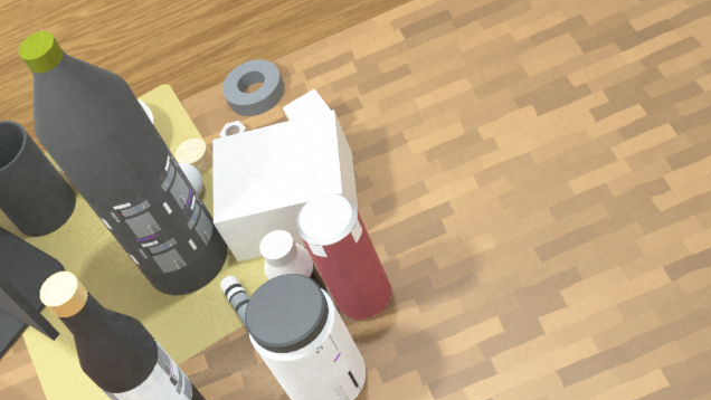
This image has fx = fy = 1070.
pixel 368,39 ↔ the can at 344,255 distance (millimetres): 375
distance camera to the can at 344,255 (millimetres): 896
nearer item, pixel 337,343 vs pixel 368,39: pixel 337,343
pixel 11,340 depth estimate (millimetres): 1066
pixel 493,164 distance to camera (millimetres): 1048
